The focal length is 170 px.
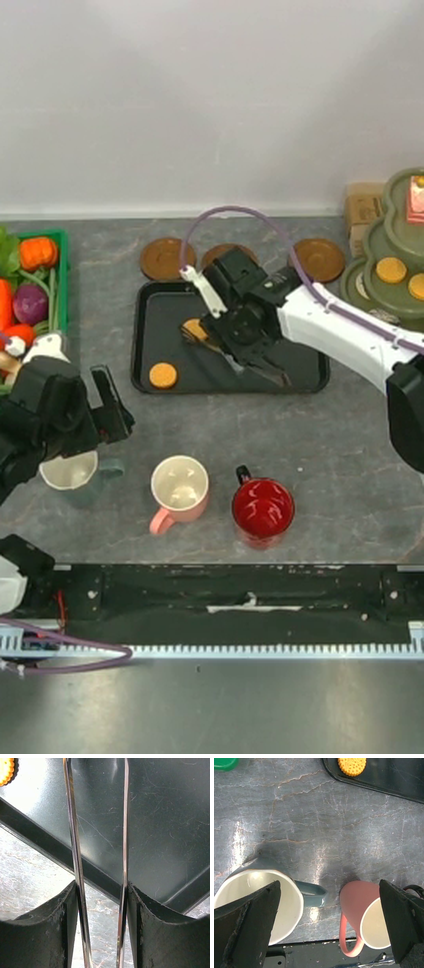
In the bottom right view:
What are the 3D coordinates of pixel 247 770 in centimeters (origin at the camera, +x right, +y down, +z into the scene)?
(-9.9, -12.7, 24.2)

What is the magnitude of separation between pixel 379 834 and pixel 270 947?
0.282 metres

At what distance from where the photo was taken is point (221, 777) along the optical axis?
0.776ft

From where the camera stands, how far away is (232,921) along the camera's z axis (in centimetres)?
8.3

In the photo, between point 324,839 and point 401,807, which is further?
point 401,807

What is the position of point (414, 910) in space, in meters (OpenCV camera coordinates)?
(0.048, 0.024, 0.083)

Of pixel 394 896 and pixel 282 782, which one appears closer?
pixel 394 896

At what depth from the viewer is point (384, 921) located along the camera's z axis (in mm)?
265

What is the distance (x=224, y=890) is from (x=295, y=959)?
0.720 feet

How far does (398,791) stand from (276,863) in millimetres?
255

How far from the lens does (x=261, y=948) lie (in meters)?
0.113

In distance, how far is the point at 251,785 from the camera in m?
0.247

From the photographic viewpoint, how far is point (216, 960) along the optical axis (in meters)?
0.073

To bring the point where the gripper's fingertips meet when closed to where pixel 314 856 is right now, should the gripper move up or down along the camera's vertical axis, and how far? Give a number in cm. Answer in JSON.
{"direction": "up", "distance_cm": 3.2}

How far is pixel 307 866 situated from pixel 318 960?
0.616 ft

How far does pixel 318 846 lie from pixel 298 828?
44mm

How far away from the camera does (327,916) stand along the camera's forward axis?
0.319m

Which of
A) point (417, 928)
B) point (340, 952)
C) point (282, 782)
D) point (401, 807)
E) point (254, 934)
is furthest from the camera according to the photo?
point (340, 952)

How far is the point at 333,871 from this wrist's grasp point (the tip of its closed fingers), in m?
0.158

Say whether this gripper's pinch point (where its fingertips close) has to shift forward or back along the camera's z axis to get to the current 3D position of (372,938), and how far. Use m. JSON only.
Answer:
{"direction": "forward", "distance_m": 0.089}

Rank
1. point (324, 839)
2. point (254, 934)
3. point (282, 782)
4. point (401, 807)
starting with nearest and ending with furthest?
point (254, 934), point (282, 782), point (324, 839), point (401, 807)

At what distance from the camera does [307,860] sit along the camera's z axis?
0.949 feet

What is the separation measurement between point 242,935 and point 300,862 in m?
0.200

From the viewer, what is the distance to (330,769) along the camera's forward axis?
26.9 cm

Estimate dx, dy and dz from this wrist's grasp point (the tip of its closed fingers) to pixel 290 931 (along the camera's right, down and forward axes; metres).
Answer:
(-0.039, 0.052, 0.033)

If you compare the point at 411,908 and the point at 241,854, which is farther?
the point at 241,854

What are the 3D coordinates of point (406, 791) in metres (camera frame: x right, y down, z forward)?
(0.166, -0.136, 0.313)
